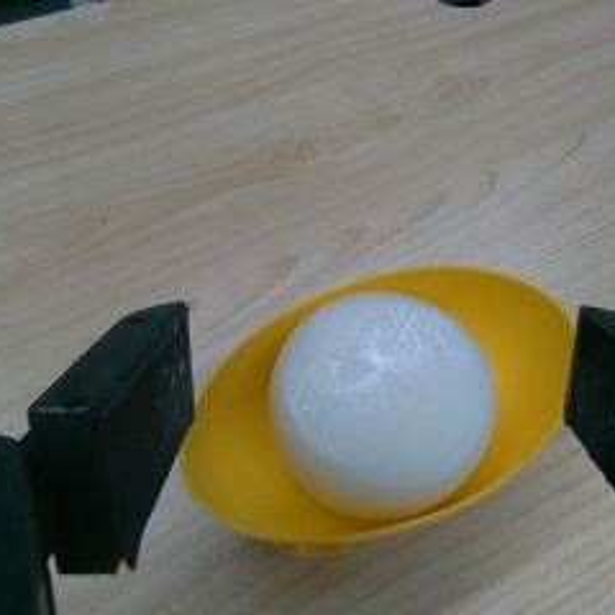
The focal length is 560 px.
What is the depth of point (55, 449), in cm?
6.6
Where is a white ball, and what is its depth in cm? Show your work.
Location: (383, 388)
Endpoints: (334, 304), (433, 503)
Span in pixels = sqrt((433 - 334)**2 + (503 - 304)**2) = 222 px
Actual span ~ 6.3 cm
Distance from the camera = focal length * actual span / span in pixels = 560 * 6.3 / 222 = 15.9 cm
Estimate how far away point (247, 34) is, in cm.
34.1
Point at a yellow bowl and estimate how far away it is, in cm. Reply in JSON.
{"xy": [244, 488], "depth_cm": 16.4}
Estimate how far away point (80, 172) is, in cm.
27.7
